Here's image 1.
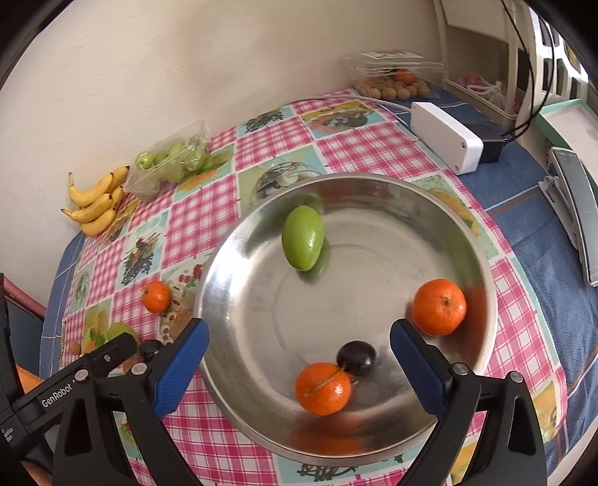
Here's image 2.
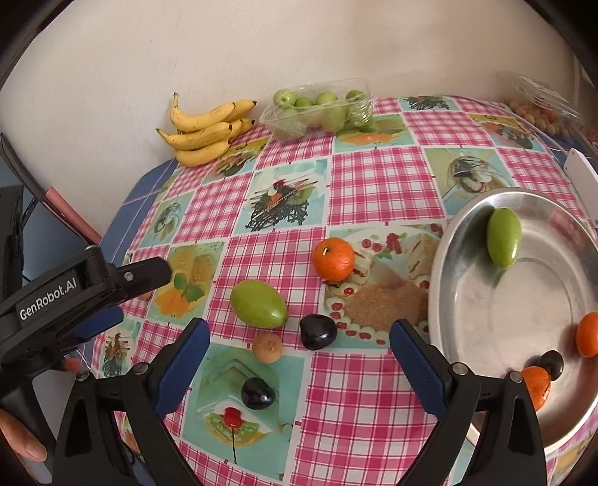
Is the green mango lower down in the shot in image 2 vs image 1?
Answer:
Yes.
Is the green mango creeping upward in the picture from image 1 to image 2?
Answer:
No.
